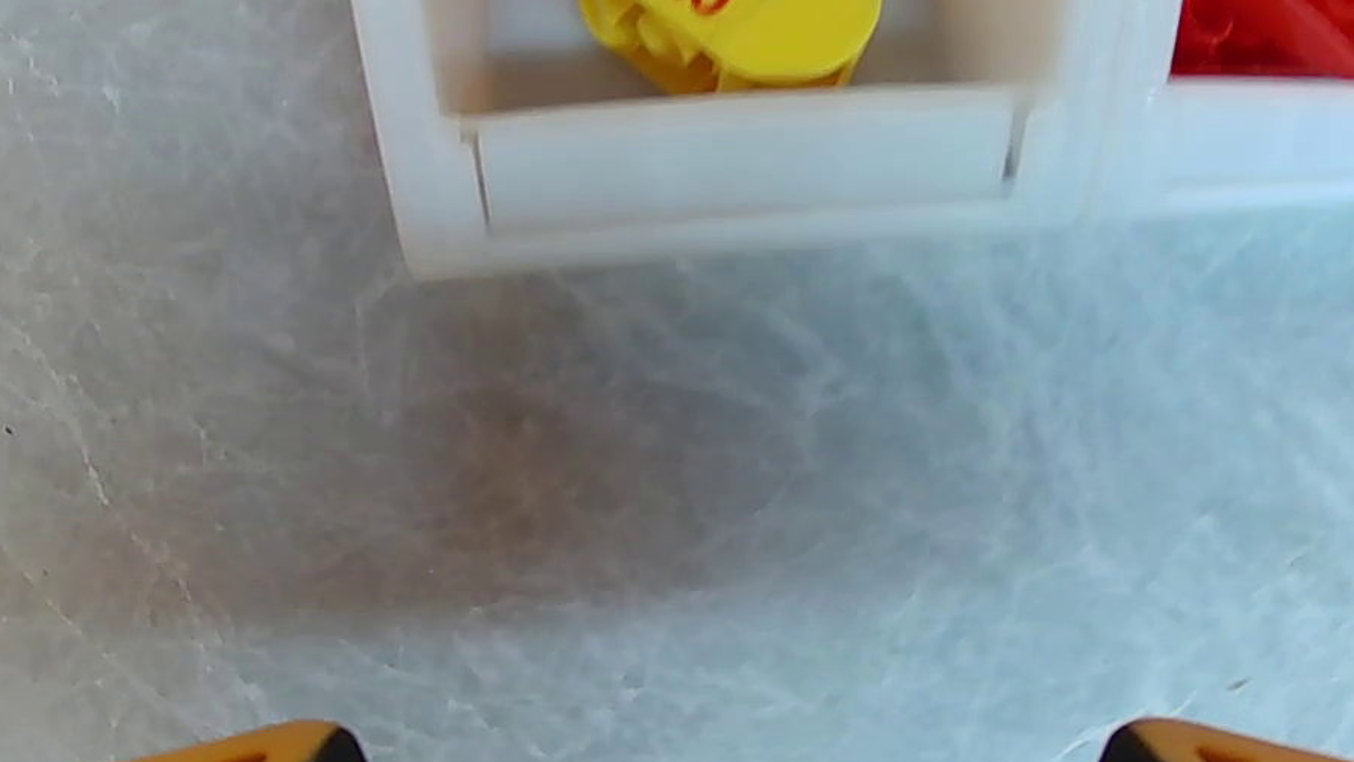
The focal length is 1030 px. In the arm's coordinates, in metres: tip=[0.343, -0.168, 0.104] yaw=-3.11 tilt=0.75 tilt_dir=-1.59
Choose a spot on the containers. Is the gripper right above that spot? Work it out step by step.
Containers: at (741, 165)
Going straight down, the gripper lands at: (630, 643)
Offset right in the image ≈ 0.017 m
Offset up in the image ≈ 0.080 m
Image right, in the arm's axes = (cos(yaw), sin(yaw)) = (cos(-3.11), sin(-3.11)) = (-1.000, -0.032)
Image up, in the arm's axes = (-sin(yaw), cos(yaw)) = (0.032, -1.000)
Move = offset right · image right + offset up · image up = 0.017 · (-1.000, -0.032) + 0.080 · (0.032, -1.000) = (-0.014, -0.081) m
Target = tip + move = (0.343, -0.168) + (-0.014, -0.081) = (0.329, -0.249) m
Length of the move = √((-0.014)² + (-0.081)²) = 0.082 m
Lined up (within 0.02 m)? 0.082 ≥ 0.02, so no
